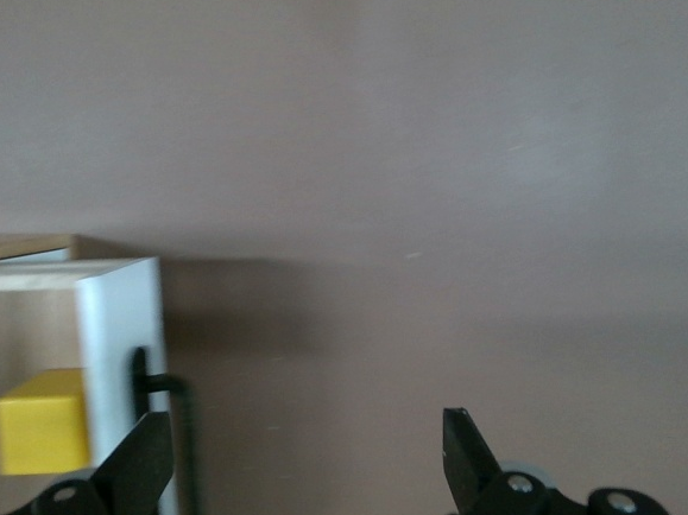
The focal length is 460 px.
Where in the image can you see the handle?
(188, 443)

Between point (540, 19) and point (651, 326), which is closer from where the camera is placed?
point (540, 19)

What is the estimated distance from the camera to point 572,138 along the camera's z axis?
407 millimetres

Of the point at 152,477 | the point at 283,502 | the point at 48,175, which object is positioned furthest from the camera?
the point at 283,502

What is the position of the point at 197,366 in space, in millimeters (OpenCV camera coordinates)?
(-142, 105, 444)

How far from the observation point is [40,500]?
0.333 feet

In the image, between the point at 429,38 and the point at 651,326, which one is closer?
the point at 429,38

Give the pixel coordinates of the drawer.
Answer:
[115, 342]

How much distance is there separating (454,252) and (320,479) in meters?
0.261

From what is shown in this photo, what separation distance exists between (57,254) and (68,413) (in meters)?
0.157

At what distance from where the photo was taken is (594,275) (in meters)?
0.424

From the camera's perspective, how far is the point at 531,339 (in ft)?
1.422

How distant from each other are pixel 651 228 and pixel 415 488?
33.2cm

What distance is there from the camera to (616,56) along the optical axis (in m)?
0.397

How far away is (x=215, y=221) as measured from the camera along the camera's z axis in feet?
1.398

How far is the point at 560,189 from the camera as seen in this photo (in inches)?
16.29

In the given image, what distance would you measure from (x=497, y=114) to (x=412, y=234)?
0.130 metres

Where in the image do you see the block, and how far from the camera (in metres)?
(38, 420), 0.282 metres

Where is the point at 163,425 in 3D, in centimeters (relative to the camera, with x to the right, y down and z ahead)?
(-5.6, 5.2, 14.2)

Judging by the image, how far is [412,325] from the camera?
43.5cm
